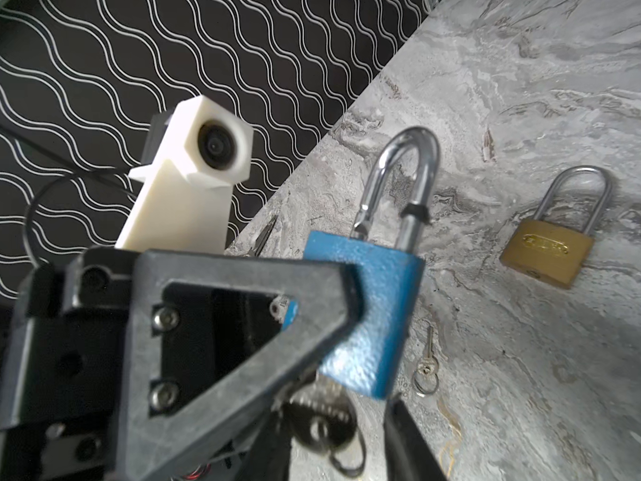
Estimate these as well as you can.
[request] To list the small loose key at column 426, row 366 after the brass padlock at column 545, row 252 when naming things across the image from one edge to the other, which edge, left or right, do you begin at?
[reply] Right
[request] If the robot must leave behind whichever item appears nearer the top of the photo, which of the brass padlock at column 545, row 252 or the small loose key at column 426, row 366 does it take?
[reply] The small loose key
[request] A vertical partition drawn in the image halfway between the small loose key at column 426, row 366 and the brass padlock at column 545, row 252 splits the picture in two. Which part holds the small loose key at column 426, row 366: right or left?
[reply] Left
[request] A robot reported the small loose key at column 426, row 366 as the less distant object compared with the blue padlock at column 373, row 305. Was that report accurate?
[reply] No
